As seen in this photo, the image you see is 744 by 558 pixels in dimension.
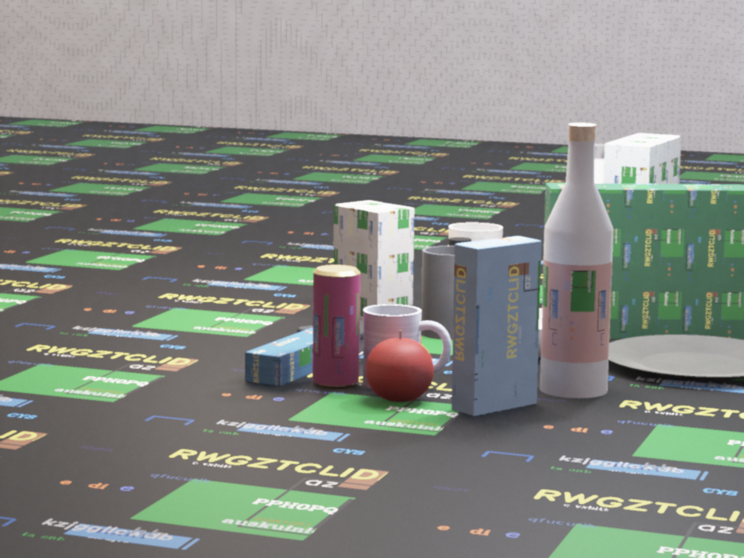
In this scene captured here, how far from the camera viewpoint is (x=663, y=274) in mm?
2395

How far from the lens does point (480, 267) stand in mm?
1989

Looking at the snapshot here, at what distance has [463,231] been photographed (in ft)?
8.465

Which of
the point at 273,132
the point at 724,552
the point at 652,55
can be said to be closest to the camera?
the point at 724,552

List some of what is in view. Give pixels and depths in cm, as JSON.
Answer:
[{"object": "bottle", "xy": [576, 280], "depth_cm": 207.8}, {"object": "box", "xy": [377, 249], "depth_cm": 247.4}]

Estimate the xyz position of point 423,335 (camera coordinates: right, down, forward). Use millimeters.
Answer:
(66, 72, 2415)

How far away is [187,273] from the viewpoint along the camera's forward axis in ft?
9.294

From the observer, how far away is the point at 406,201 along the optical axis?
11.899 ft

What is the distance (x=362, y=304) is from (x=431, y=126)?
231.0cm

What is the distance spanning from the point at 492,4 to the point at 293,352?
2.653 m

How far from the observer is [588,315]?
208.6 cm

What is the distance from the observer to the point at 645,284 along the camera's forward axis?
2.397 meters

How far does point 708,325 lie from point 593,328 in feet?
1.207

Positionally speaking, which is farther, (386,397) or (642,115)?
(642,115)

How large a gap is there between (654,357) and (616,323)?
0.124m

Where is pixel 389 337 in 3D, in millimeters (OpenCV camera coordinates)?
(19, 65, 2111)

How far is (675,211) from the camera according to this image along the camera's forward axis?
238.1 cm

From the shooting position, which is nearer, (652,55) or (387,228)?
(387,228)
